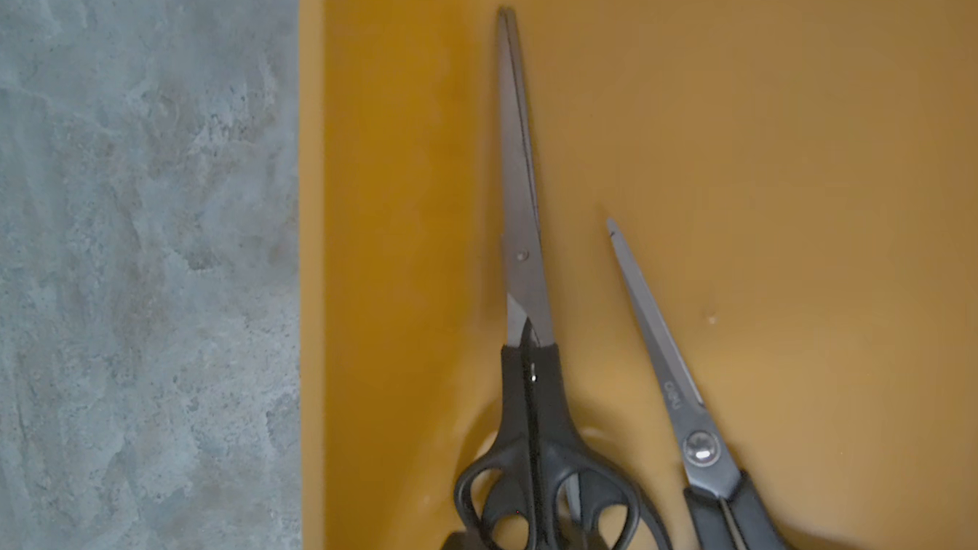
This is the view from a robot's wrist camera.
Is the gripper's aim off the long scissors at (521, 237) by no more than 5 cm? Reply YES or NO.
YES
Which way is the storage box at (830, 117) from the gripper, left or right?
right
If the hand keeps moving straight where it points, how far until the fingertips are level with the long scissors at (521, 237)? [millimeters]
approx. 67 mm
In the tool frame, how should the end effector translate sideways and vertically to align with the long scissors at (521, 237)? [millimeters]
3 mm to the left / 32 mm up
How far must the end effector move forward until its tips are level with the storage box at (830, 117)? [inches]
approx. 2.4 in
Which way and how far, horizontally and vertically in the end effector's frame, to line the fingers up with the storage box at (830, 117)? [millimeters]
75 mm to the right / 65 mm up
